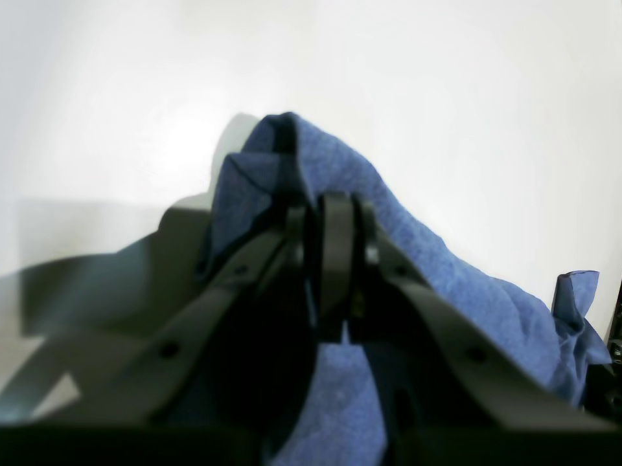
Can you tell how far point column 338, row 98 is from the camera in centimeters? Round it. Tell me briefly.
Somewhere near 16 cm.
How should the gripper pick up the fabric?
Pinch a raised fold between the fingers and lift slowly so it doesn't slip out.
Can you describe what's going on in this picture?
A crumpled blue cloth lies on a plain white surface. The dark, blurry fingers of a gripper reach in from the bottom of the view, over the cloth. Shadows fall across the surface on the left.
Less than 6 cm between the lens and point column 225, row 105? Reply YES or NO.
NO
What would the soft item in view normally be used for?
It would normally be used for wiping or drying things.
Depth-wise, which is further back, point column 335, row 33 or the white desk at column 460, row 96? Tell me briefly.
The white desk at column 460, row 96, by depth.
